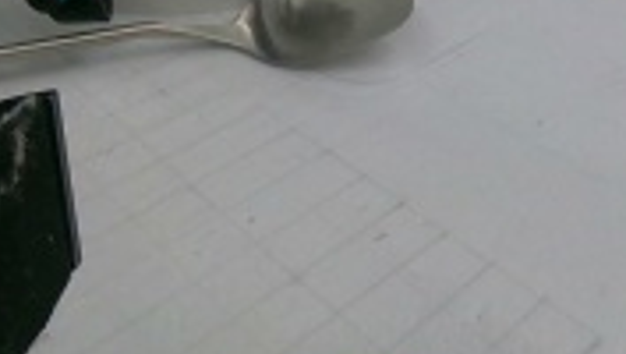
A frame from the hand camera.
| distance from camera to point (68, 40) | 35 centimeters |
| further back: point (404, 37) or point (284, 132) | point (404, 37) |
| camera range to point (221, 44) | 35 centimeters |
| camera-to-point (302, 37) distance | 33 centimeters |
| range point (404, 37) to point (206, 182) | 13 centimeters |
| camera-to-point (362, 299) distance | 24 centimeters |
